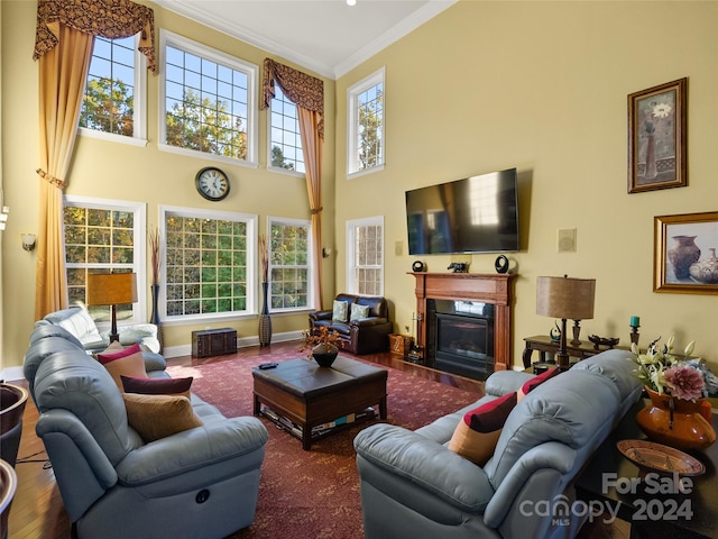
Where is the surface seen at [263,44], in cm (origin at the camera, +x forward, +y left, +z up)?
(664, 175, 411)

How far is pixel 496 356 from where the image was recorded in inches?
192

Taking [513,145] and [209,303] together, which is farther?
[209,303]

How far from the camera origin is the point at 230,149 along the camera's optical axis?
646 cm

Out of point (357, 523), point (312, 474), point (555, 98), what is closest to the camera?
point (357, 523)

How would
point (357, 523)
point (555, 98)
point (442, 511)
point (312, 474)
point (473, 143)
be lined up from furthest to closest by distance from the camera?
point (473, 143), point (555, 98), point (312, 474), point (357, 523), point (442, 511)

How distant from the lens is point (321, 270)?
7453mm

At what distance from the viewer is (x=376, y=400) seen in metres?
3.23

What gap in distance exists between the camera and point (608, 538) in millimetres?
1841

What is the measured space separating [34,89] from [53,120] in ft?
1.41

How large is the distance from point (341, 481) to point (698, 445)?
6.13 ft

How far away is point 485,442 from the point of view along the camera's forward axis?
60.8 inches

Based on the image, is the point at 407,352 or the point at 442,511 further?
the point at 407,352

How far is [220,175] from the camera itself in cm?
619

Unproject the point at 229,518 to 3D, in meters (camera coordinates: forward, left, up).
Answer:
(1.83, 0.65, -1.25)

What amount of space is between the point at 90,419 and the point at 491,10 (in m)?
6.23

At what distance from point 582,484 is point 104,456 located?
1.84 meters

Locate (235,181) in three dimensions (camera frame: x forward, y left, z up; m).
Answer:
(6.39, 2.18, 1.55)

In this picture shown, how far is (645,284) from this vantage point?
3711mm

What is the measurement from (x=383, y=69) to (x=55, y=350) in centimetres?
665

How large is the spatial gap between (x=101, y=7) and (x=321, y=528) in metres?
6.82

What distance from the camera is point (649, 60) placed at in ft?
12.1

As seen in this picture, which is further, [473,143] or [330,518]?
[473,143]
